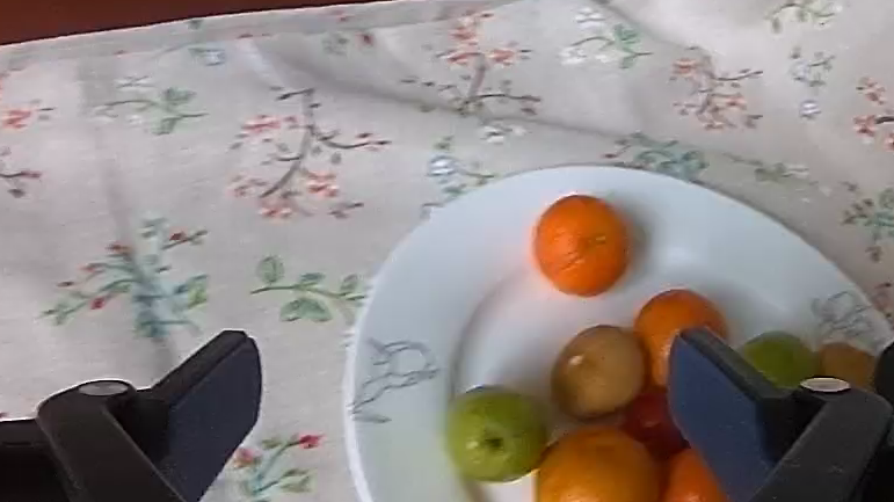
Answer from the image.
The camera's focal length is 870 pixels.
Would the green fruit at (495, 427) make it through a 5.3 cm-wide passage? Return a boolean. true
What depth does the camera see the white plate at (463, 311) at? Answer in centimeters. approximately 26.5 cm
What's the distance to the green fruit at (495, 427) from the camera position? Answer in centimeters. approximately 20.9 cm
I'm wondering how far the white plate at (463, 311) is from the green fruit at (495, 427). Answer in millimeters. approximately 60 mm
